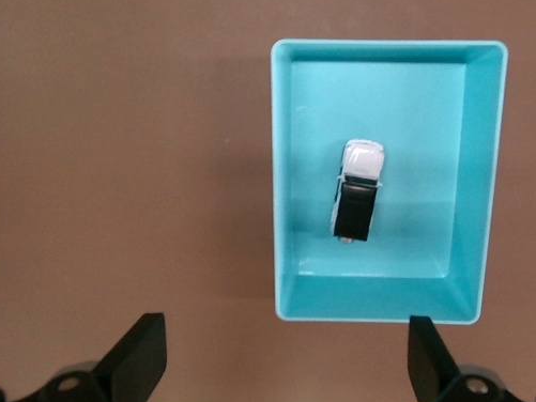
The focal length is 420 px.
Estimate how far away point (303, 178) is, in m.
0.554
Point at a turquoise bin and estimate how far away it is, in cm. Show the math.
Position in the image: (426, 98)
Edge pixels: (387, 320), (389, 40)
Apparent size = √((389 − 387)² + (320 − 40)²) = 280 px
Physical size ≈ 31.9 cm
Depth = focal length × physical size / apparent size = 420 × 31.9 / 280 = 47.9 cm
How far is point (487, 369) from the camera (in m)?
0.608
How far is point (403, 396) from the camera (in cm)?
62.5
